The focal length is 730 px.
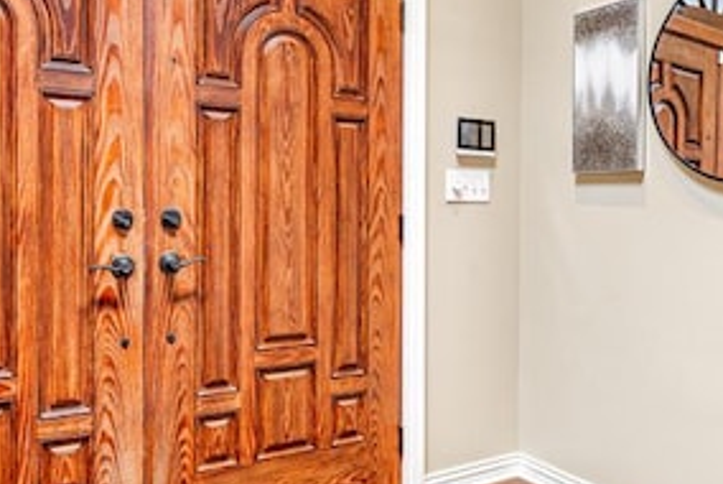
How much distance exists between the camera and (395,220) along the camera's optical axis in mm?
2682

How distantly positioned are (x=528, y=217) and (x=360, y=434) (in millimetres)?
1076

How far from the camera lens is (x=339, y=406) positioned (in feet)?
8.63

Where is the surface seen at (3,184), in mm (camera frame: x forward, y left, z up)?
(2057, 983, 164)

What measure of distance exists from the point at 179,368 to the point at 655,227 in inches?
63.9

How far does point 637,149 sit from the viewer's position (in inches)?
95.5

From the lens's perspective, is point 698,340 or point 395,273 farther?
point 395,273

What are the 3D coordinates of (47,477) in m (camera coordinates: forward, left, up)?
(2.17, 0.89, -0.67)

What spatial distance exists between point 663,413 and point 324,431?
45.4 inches

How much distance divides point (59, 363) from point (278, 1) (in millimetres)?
1315

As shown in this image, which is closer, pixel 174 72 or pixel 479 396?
pixel 174 72

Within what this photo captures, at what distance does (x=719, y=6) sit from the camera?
84.6 inches

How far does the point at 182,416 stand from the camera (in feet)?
7.68

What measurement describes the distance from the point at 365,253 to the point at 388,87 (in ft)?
2.00

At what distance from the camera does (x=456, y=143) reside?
2.77 meters

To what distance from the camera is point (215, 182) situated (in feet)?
7.69

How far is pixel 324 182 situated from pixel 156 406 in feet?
2.95

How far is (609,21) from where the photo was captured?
8.23 ft

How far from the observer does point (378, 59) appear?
259 centimetres

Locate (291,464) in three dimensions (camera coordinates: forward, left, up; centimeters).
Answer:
(255, 23, -75)

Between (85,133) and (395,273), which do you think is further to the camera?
(395,273)
